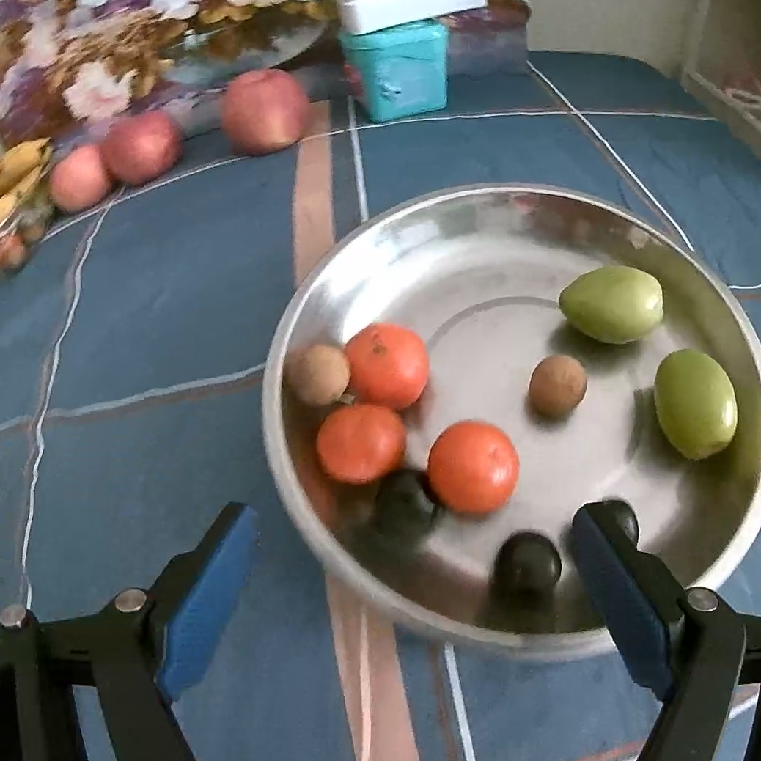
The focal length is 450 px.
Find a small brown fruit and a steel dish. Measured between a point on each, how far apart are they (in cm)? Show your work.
Small brown fruit: pixel (317, 372), depth ≈ 17.6 cm
Steel dish: pixel (747, 337), depth ≈ 17.1 cm
Offset in the image plane ≈ 19.9 cm
Depth offset = 17.6 - 17.1 = 0.5 cm
Total distance = sqrt(offset in the image plane^2 + depth offset^2) = sqrt(19.9^2 + 0.5^2) = 19.9 cm
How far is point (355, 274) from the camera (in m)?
0.22
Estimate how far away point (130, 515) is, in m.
0.19
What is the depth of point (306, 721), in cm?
14.1
